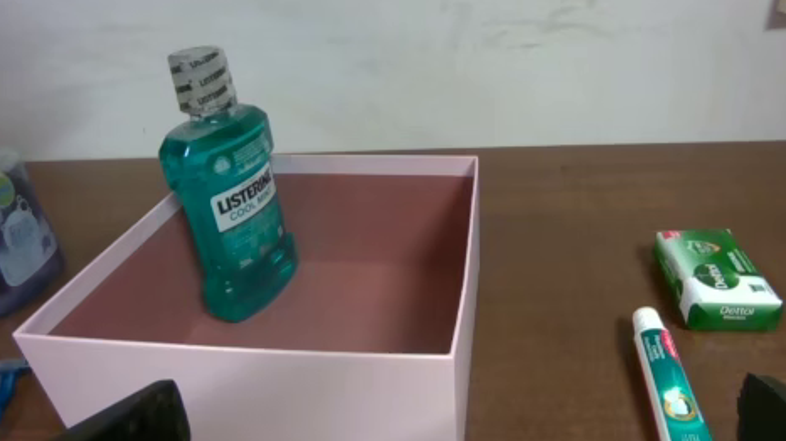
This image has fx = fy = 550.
### If the goal is to get the green packet at column 727, row 298 nearer the photo's vertical midline, should I tap its left or right side?
Right.

### To touch the green packet at column 727, row 298 and then the green Listerine bottle at column 219, row 145, should the gripper travel to the left or right?
Left.

### Which way should the gripper move sideways to back away from the green Listerine bottle at column 219, row 145, left or right, from the camera's view?
Right.

